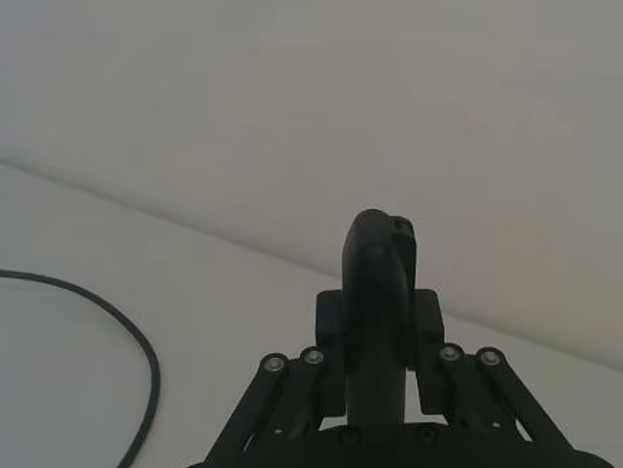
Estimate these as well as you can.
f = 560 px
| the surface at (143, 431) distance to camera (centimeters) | 29 |
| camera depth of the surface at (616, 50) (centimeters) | 27 |
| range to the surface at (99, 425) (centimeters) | 29 |
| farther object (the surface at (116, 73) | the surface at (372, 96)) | surface at (116, 73) |
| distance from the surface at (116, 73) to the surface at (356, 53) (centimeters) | 21 |
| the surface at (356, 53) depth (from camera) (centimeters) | 34 |
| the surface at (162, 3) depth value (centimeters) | 39 |
